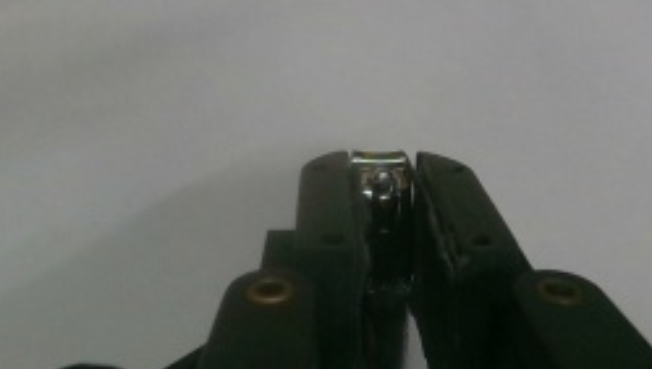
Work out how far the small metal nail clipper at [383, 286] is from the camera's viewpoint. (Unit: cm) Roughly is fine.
9 centimetres
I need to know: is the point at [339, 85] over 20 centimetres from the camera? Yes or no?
no
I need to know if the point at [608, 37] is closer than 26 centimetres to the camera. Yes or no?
yes
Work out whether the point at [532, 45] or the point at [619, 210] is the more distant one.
the point at [532, 45]
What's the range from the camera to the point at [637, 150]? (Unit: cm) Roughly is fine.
17 centimetres
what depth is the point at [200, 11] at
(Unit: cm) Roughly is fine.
16 centimetres
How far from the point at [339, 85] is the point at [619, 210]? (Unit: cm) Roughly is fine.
9 centimetres
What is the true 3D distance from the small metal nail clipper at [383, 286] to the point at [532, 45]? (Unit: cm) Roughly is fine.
13 centimetres
